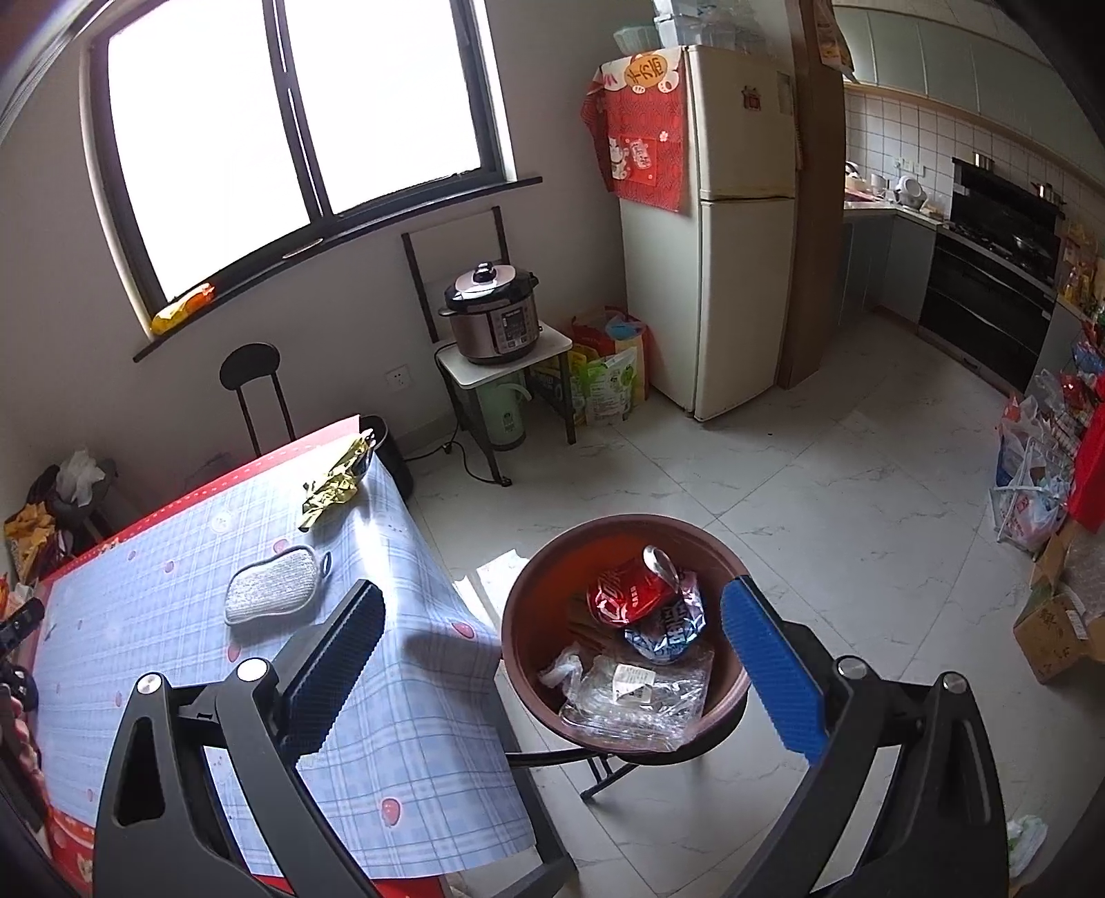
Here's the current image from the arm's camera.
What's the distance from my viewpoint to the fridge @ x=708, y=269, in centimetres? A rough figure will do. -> About 116 cm
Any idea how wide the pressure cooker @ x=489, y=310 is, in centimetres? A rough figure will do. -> About 29 cm
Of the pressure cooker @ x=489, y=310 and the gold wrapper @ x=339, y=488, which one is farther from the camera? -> The pressure cooker
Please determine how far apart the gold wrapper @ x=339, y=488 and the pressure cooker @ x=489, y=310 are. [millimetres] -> About 808 mm
